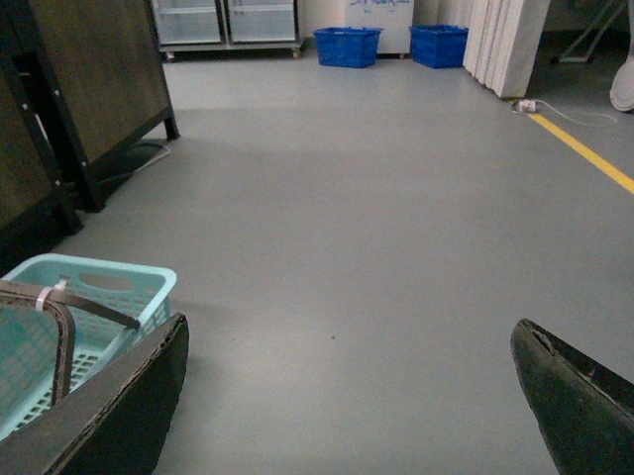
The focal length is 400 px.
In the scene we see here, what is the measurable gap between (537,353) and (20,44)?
1.235 m

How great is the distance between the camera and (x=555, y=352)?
0.275ft

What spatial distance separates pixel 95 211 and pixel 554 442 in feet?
4.560

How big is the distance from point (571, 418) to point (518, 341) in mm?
21

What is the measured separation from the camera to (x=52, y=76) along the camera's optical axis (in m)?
1.022

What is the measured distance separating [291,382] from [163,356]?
0.668m

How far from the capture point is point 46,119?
3.463ft

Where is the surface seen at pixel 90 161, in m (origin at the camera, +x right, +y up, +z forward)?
(-0.693, 0.246, 1.197)

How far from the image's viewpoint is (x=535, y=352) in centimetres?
8.9

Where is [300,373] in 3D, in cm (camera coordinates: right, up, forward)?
(-3.1, -24.2, 72.6)

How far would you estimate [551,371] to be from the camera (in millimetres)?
84

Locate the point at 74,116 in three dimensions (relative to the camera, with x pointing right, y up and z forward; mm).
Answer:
(-693, 360, 1116)

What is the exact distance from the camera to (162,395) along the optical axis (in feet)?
0.277

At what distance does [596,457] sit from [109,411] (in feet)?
0.294

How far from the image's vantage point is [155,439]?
0.084m

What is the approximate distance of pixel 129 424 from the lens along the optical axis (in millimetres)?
73

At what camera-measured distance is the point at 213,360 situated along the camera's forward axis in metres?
0.752
